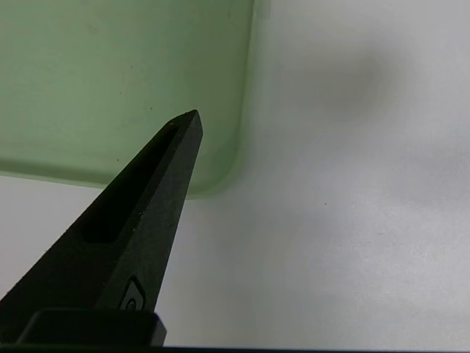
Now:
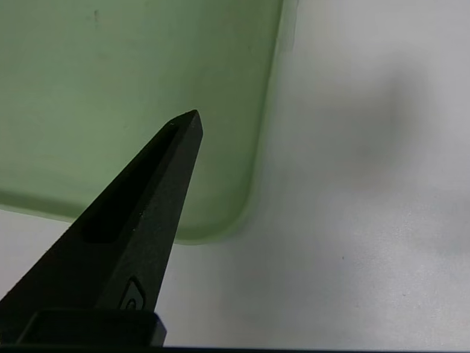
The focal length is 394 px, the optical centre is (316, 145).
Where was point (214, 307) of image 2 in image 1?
[214, 253]
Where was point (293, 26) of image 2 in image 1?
out of view
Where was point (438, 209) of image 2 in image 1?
[409, 157]
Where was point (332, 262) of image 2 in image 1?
[316, 208]
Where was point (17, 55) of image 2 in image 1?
[9, 32]
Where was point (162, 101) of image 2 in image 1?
[151, 69]
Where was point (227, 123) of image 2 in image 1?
[213, 88]
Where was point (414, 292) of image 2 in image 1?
[389, 231]
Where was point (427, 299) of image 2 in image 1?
[401, 236]
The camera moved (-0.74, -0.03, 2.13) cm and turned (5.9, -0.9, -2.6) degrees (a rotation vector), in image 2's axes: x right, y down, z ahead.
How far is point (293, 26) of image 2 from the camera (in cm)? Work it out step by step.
In image 1: out of view, so can't triangulate
Estimated depth ≈ 22.4 cm
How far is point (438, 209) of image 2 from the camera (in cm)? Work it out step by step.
In image 1: (409, 157)
Lens distortion: small
Corrected for the turn = (409, 157) rotated by (-5.9, 0.9, 2.6) degrees = (415, 202)
Parallax in x = 415 - 438 = -23 px
Pixels from centre = 415 - 316 = 99 px
Depth = (focal length * move right - pixels from centre * move ahead) / parallax = (394 * (-0.74) - 99 * 2.13) / (-23) = (-291.56 - 210.87) / (-23) = -502.43 / (-23) = 21.8 cm
